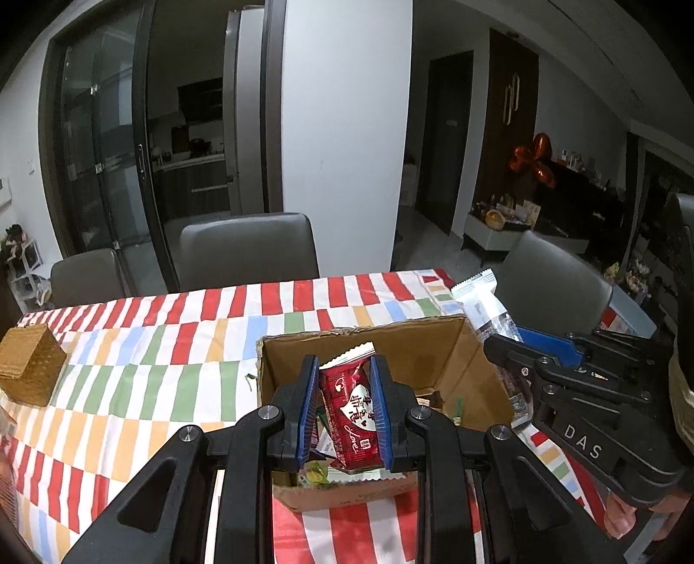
As the crow flies, the spot at pixel (489, 188) to the open cardboard box located at (434, 347) is 96.0 inches.
As far as I can tell, the open cardboard box located at (434, 347) is 11.8 inches from the camera.
Of the red snack packet located at (351, 412) and the spot at pixel (489, 188), the shallower in depth is the red snack packet located at (351, 412).
Of the spot at pixel (430, 147) and the spot at pixel (502, 135), nearest the camera position is the spot at pixel (502, 135).
In camera coordinates, the spot at pixel (356, 449) has a depth of 3.8 inches.
Comparing the spot at pixel (327, 218) and the spot at pixel (303, 144), the smaller distance from the camera belongs to the spot at pixel (303, 144).
Looking through the camera, the spot at pixel (176, 428) is about 11.2 inches away.
